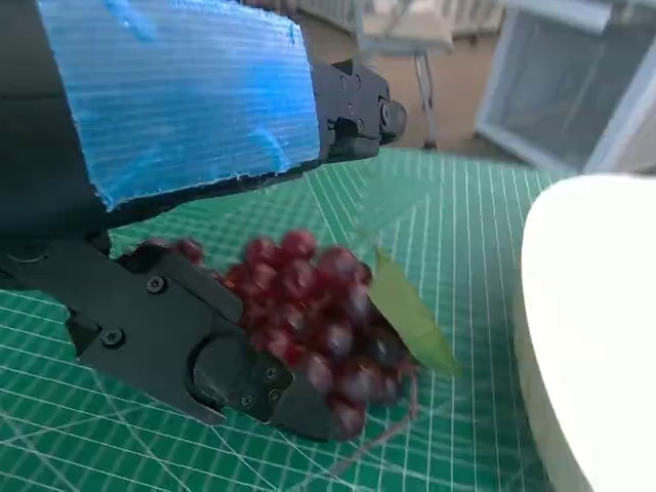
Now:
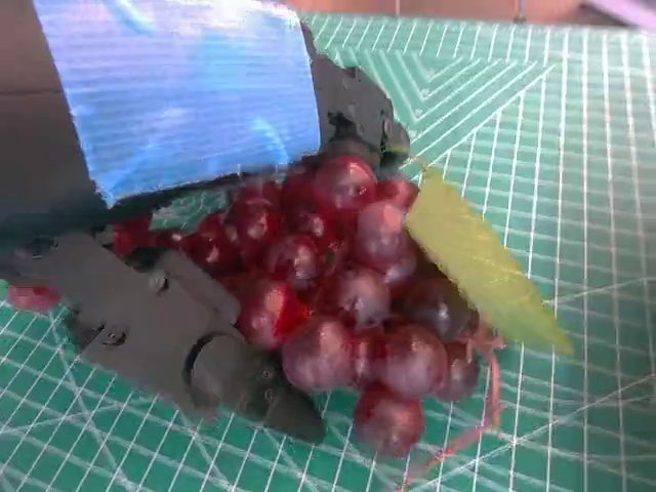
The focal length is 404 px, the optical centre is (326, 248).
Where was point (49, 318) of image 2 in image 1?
hidden
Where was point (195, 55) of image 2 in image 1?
moved
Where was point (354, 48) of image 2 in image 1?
hidden
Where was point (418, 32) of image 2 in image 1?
hidden
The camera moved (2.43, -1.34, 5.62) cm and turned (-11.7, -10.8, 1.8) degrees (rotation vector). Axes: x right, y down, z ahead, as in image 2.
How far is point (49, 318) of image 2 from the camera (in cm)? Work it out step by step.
Same point in image 1: hidden, so can't triangulate
Depth ≈ 15.2 cm
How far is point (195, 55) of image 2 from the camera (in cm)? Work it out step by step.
Same point in image 1: it moved, so can't triangulate
Depth ≈ 6.0 cm
